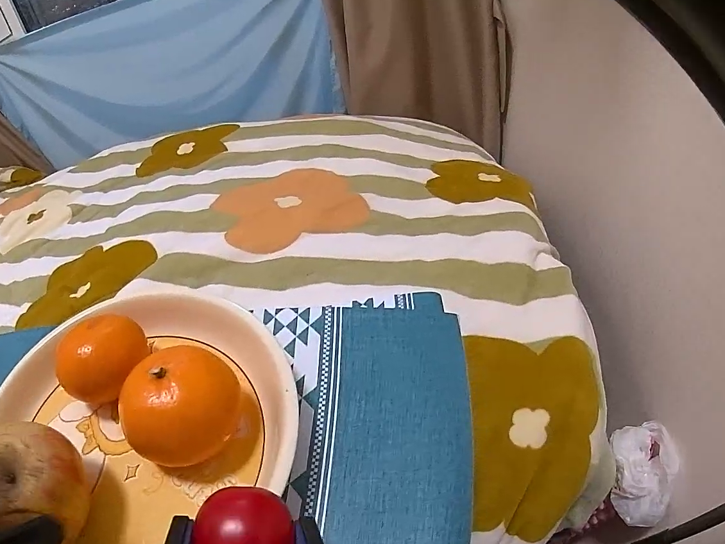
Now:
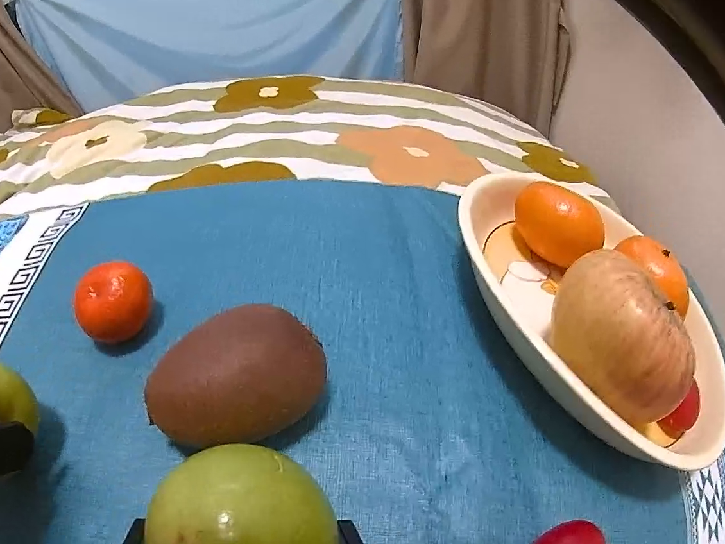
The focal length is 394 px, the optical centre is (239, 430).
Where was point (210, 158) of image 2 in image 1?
[105, 237]
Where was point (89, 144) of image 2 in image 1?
[30, 218]
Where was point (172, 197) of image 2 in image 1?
out of view
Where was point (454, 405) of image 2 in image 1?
out of view
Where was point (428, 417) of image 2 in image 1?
out of view
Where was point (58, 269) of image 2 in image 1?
out of view
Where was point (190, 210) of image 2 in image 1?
out of view
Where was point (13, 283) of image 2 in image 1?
out of view
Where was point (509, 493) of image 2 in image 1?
out of view
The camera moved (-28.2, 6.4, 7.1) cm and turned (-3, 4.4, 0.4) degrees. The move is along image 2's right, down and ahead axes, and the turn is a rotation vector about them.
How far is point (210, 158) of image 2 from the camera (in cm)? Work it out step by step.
In image 1: (105, 237)
Lens distortion: too large to triangulate
Depth by eye ≈ 58.9 cm
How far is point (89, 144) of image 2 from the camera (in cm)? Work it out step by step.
In image 1: (30, 218)
Lens distortion: too large to triangulate
Depth by eye ≈ 70.2 cm
